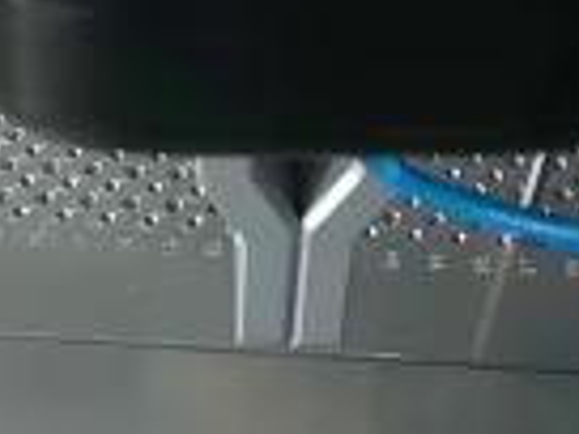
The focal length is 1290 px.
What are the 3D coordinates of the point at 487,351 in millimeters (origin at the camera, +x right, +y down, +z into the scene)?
(83, 57, 551)

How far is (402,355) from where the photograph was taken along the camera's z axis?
0.546 m

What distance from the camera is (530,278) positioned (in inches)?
22.81

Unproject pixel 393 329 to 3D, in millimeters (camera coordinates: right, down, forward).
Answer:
(44, 48, 554)

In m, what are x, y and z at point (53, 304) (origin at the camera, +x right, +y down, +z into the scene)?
(-0.102, 0.038, 0.549)

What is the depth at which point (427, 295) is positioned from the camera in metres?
0.569

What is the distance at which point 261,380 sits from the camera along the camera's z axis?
0.531 m

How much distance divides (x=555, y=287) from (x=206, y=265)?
0.503 ft

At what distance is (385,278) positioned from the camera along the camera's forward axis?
573 mm

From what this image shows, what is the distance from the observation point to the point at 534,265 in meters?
0.585

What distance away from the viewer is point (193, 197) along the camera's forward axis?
0.598m

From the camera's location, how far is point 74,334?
1.771 feet

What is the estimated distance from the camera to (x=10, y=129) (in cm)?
61.9
